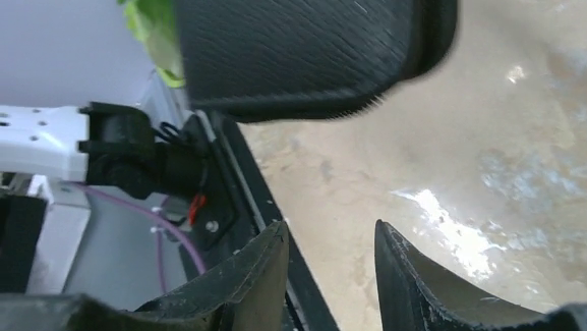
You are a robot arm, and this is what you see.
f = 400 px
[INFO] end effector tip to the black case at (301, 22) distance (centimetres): 7
